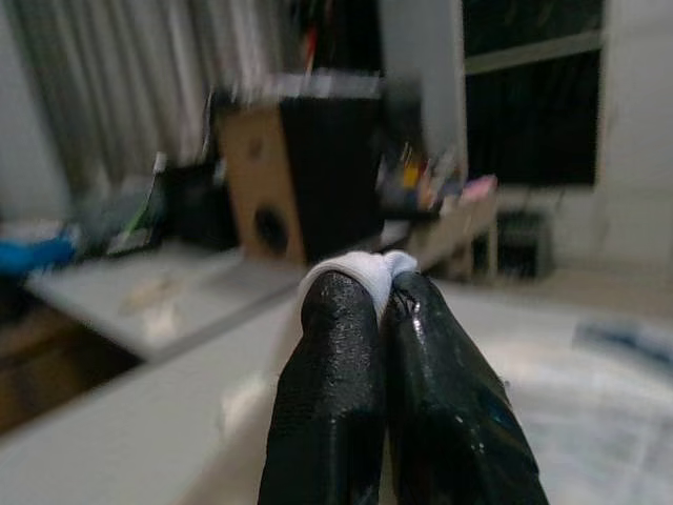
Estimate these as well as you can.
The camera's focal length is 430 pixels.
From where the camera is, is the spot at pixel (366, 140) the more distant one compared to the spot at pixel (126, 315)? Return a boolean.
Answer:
true
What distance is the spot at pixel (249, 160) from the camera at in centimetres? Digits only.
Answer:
89.8
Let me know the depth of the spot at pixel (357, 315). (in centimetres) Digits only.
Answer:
7.1
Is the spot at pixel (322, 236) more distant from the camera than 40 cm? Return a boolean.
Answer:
true
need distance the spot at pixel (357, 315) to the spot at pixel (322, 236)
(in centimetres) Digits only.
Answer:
82.2
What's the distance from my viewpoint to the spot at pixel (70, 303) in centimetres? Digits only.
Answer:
85.9
